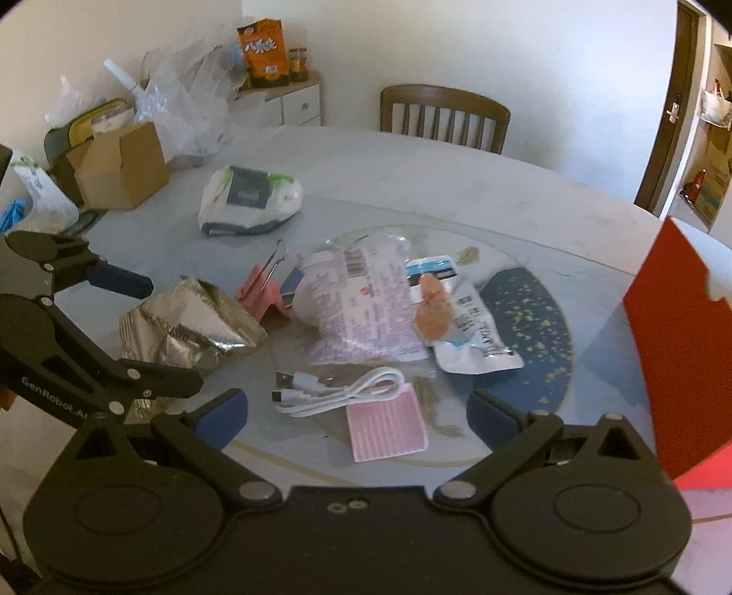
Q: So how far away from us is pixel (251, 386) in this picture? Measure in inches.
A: 8 in from the camera.
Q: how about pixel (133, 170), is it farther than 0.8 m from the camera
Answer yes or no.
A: No
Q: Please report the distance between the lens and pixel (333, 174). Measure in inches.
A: Depth: 17 in.
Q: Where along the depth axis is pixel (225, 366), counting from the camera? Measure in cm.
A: It's about 22 cm away.
